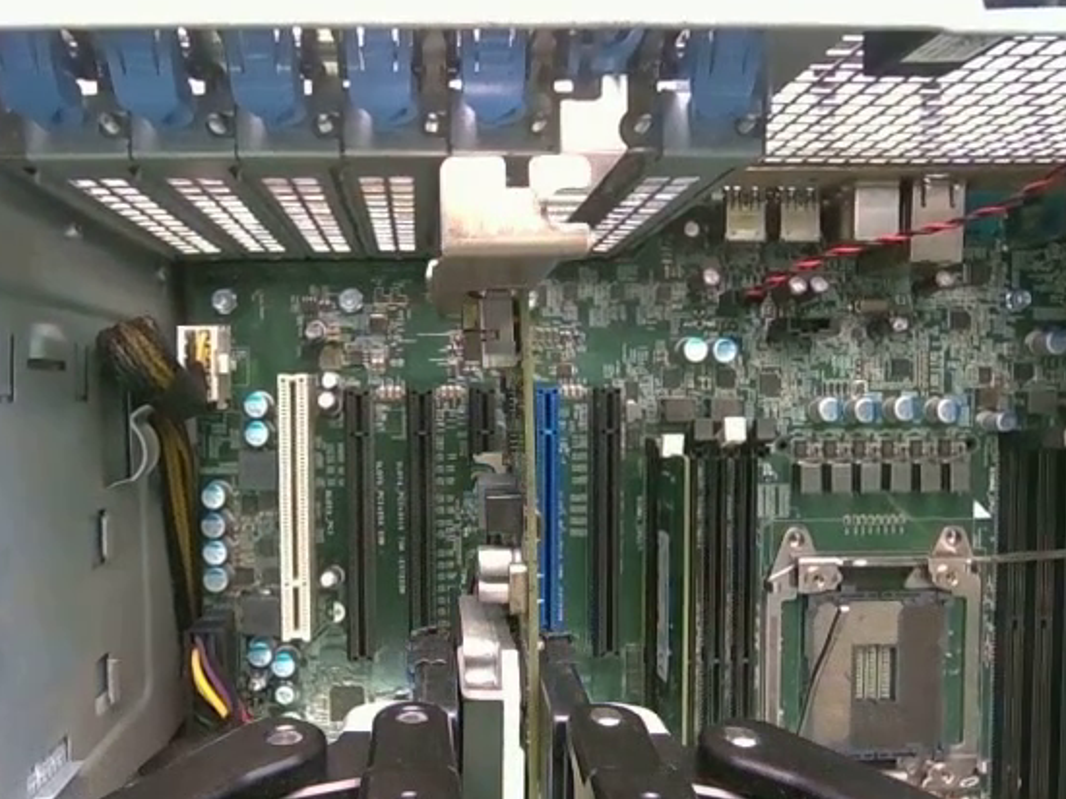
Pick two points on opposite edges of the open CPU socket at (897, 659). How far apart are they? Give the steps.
True size ~ 7.7 cm
Opposite edges: (766, 659), (979, 659)
Size in the image = 979 - 766 = 213 px
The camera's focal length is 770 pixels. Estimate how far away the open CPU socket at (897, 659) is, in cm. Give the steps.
Depth = focal length * true size / size in the image = 770 * 7.7 / 213 = 27.8 cm
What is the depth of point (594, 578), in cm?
25.7
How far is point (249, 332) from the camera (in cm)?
25.3
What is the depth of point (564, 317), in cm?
25.6
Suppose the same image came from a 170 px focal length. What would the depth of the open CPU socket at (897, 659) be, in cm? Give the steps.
Depth = focal length * true size / size in the image = 170 * 7.7 / 213 = 6.1 cm
